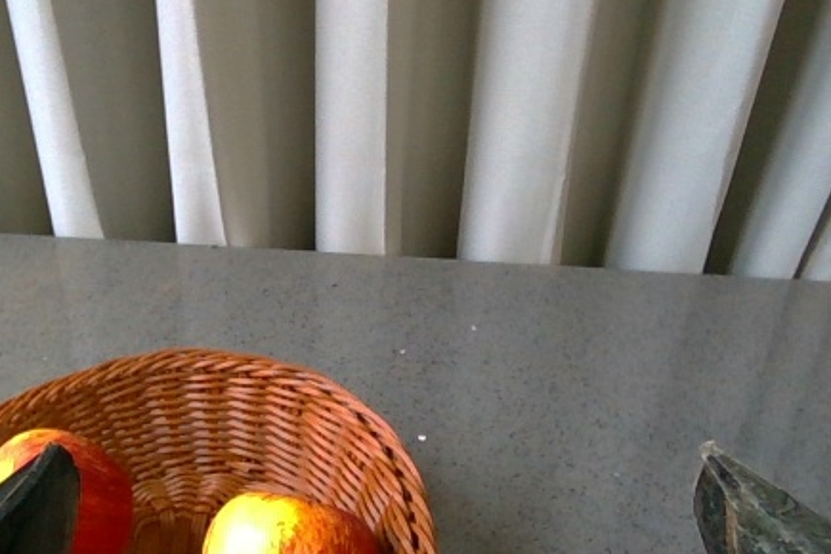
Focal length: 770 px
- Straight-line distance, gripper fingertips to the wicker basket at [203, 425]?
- 338 mm
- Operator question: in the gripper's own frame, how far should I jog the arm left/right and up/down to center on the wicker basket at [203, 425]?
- left 69 mm, down 200 mm
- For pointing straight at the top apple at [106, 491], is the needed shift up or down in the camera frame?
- down
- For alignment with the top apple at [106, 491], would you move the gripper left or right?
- left
